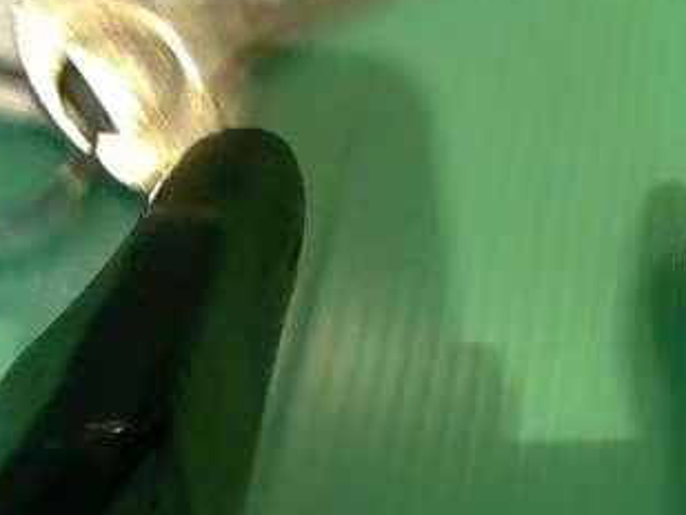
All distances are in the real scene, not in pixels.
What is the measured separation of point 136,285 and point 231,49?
49 millimetres

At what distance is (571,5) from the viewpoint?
0.13 metres

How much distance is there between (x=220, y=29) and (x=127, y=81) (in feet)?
0.05

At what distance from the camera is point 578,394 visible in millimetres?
110

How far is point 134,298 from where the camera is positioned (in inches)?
2.82

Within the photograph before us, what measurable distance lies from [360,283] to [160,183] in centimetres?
3.1

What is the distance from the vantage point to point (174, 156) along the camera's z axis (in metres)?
0.10

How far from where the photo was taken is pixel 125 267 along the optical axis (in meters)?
0.07

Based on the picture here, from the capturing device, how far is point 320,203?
0.384ft

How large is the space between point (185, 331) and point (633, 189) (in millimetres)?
74

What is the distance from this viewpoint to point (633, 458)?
10.7 cm

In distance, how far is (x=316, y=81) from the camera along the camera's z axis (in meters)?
0.12

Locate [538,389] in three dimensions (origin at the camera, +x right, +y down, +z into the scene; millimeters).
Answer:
(24, 16, 110)

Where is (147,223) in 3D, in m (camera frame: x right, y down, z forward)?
(-0.017, -0.003, 0.084)

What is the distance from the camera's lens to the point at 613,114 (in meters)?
0.12

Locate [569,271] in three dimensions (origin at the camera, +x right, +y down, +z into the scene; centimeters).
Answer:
(2.9, 0.2, 11.6)

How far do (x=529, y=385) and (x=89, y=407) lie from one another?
6.1 centimetres

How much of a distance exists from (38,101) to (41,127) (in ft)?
0.04
